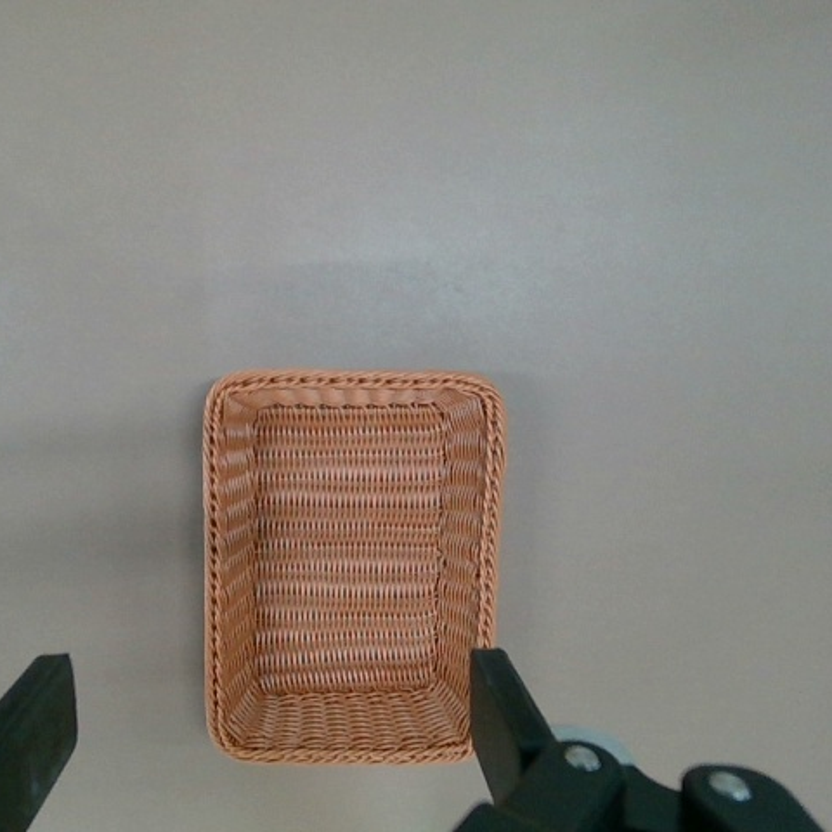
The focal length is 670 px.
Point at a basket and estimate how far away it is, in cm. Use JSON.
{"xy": [354, 484], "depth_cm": 60.5}
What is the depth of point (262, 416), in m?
0.596
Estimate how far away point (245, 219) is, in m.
0.579
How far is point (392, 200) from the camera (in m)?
0.576
